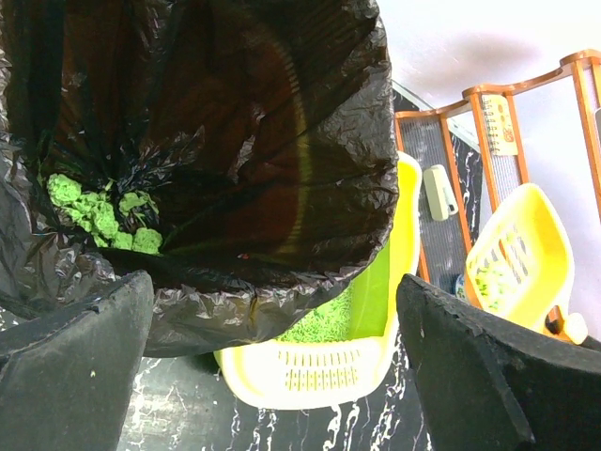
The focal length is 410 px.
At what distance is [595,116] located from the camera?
629mm

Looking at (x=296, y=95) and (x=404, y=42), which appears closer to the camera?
(x=296, y=95)

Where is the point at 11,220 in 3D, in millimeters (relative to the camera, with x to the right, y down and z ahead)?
(-111, -2, 149)

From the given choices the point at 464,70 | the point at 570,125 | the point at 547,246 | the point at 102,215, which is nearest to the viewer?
the point at 547,246

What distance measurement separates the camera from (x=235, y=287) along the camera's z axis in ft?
0.69

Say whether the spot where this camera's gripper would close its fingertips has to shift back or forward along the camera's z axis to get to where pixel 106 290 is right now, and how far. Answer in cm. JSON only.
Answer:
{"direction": "back", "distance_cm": 3.3}

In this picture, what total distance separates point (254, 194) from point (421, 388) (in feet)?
0.93

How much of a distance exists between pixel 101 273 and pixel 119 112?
25.5cm

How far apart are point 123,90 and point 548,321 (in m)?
0.43

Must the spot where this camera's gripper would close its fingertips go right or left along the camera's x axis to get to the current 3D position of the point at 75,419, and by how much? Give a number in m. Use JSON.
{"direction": "left", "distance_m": 0.042}

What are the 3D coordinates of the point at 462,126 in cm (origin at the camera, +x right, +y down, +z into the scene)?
(36.0, -22.1, 92.2)

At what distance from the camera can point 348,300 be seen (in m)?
0.65

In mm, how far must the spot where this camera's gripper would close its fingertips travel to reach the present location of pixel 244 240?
227

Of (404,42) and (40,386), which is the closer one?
(40,386)

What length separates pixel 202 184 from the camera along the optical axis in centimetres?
44.8

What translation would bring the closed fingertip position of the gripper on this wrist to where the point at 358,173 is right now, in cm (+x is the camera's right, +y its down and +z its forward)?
(5.3, -5.8, 16.1)

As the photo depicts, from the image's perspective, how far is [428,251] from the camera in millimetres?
821

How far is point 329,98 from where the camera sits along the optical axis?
33.3cm

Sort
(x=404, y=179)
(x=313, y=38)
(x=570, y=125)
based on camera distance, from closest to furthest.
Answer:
(x=313, y=38), (x=404, y=179), (x=570, y=125)

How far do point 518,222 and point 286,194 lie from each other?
0.638ft

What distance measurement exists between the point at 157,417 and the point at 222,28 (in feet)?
1.38

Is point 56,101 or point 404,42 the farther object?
point 404,42

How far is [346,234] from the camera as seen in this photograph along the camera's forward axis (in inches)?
11.82

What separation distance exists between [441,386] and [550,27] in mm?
755

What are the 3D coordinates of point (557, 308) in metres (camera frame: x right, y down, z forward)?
(0.221, 0.072, 0.358)

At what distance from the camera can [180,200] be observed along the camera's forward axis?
1.513 feet

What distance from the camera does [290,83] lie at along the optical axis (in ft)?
1.22
